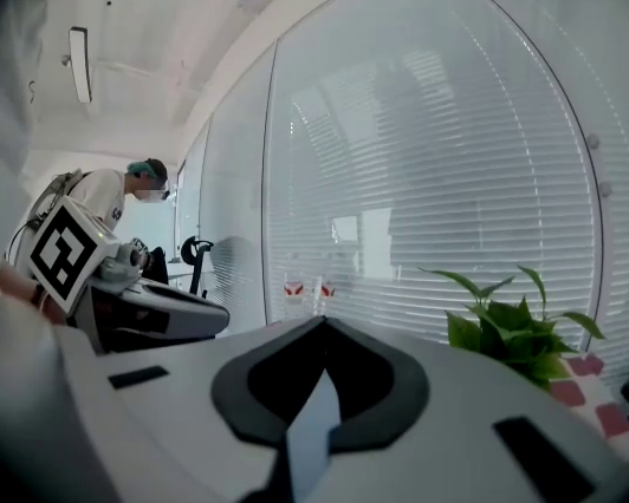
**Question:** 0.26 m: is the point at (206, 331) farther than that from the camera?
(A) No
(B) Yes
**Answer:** (A) No

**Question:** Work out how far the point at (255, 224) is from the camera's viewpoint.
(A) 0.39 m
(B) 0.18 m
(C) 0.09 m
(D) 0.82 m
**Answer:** (D) 0.82 m

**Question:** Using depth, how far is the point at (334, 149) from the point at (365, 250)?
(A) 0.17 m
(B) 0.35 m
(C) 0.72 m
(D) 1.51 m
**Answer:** (B) 0.35 m

